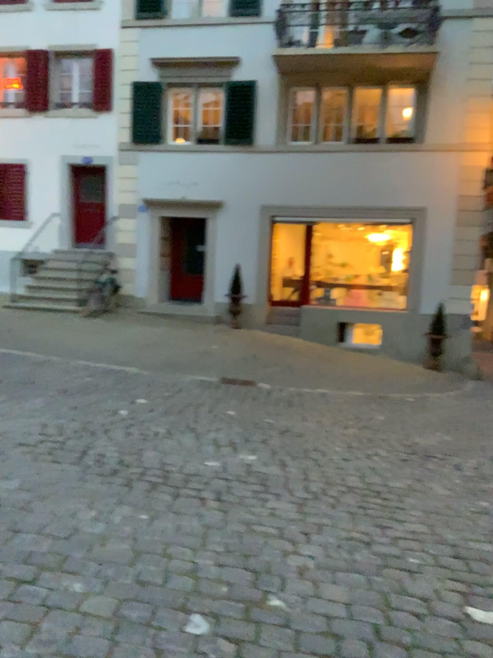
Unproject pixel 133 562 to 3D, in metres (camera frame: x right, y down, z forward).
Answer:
(-0.49, 1.06, 2.41)

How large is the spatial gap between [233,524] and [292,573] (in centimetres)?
51

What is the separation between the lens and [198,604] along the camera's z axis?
2.18 m

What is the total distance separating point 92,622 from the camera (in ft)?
6.54

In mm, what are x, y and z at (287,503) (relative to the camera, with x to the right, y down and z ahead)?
(253, 1095, 3297)

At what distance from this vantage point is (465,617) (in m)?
2.33

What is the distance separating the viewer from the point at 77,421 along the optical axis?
176 inches

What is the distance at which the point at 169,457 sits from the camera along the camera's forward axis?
153 inches

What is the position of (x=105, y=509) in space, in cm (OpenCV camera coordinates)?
(-75, 99, 291)

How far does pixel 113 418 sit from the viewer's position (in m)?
4.70

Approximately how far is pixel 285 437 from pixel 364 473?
3.00 feet

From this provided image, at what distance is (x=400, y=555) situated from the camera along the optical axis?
110 inches

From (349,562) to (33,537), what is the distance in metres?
1.50

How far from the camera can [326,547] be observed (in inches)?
110

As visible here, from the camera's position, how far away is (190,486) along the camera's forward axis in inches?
134
